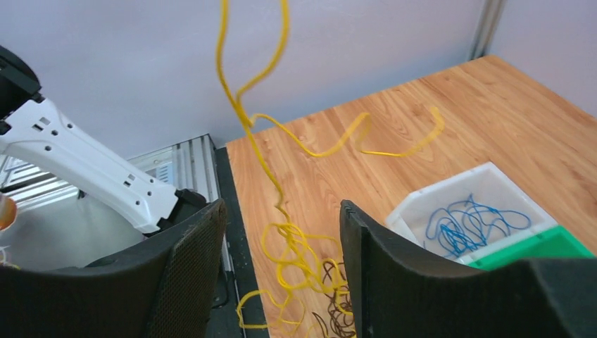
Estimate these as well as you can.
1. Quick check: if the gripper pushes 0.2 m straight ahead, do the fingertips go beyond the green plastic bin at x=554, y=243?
Yep.
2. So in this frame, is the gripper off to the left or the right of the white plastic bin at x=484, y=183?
Left.
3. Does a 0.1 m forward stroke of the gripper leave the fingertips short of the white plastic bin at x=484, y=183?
Yep.
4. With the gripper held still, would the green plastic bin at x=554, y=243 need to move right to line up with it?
Nope.
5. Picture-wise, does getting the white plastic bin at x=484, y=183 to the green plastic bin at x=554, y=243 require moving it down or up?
Down.
